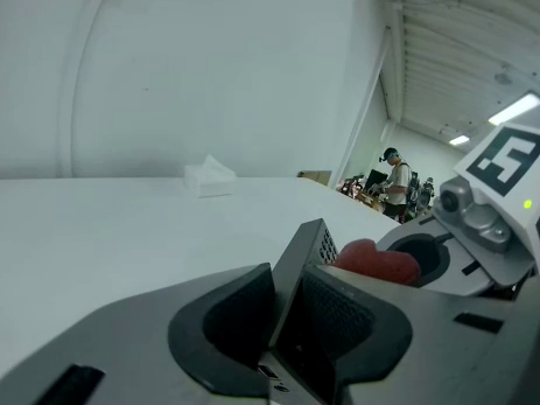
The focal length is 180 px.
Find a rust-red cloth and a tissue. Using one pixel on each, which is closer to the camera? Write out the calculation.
Rust-red cloth: at (392, 266), depth ≈ 10.0 cm
Tissue: at (208, 179), depth ≈ 37.6 cm
Depths: 10.0 < 37.6
Closer to the camera: rust-red cloth
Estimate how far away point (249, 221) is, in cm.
35.9
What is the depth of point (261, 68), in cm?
59.2
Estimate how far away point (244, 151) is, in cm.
71.1
